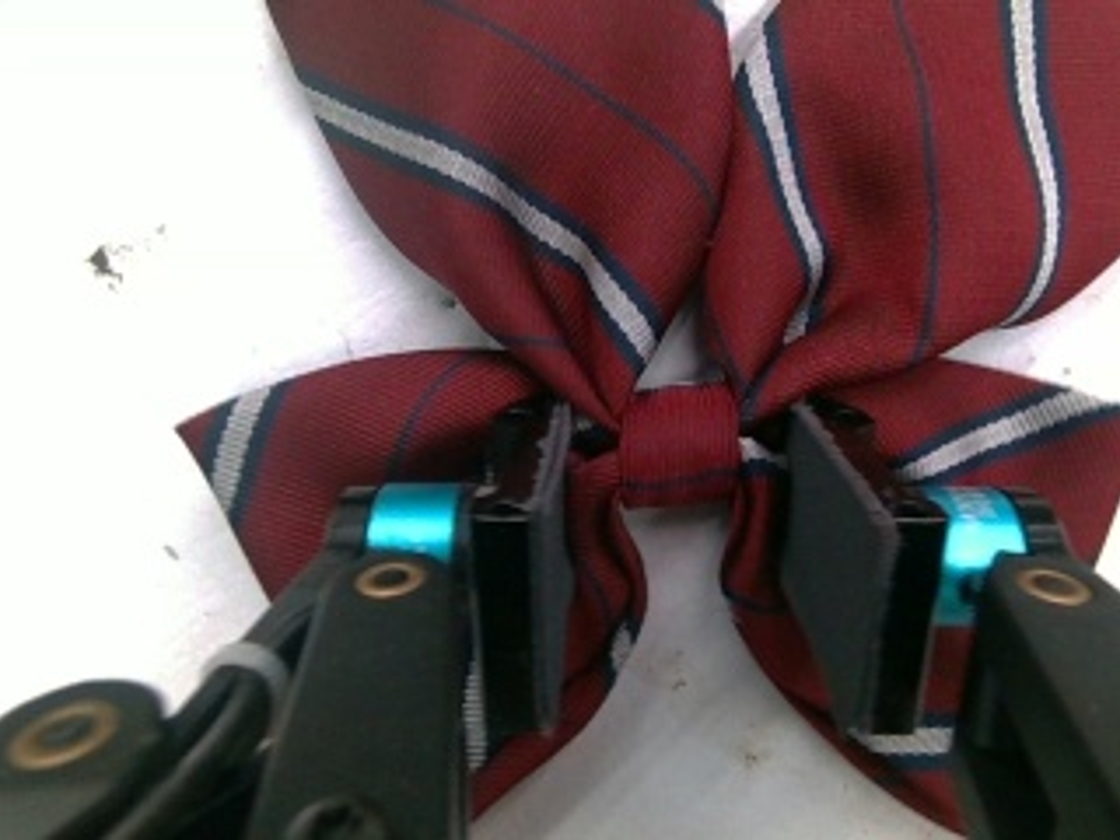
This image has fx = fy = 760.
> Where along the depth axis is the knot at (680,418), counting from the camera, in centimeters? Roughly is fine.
9
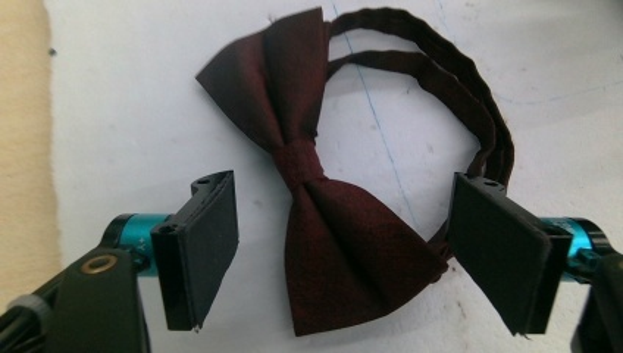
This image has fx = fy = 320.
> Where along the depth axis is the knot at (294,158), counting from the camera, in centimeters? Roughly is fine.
10
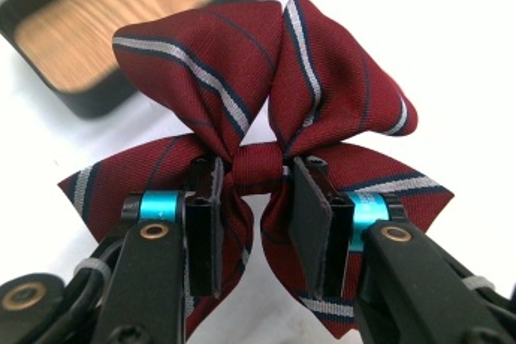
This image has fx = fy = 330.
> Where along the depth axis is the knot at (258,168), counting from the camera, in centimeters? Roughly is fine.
9
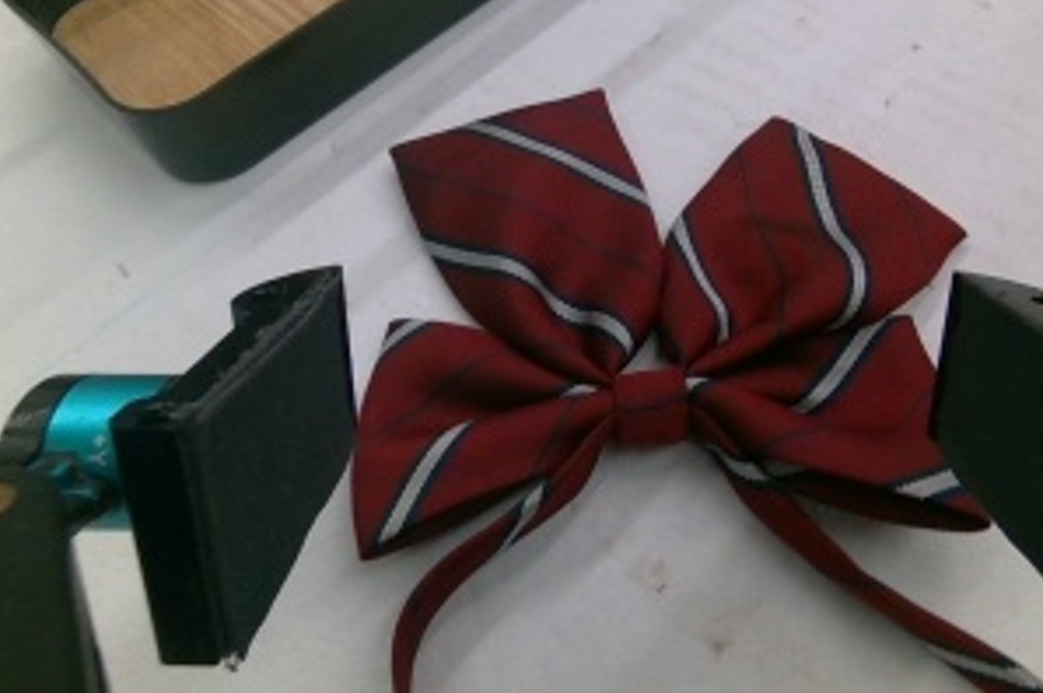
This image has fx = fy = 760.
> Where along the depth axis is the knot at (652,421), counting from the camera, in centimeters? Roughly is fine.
16
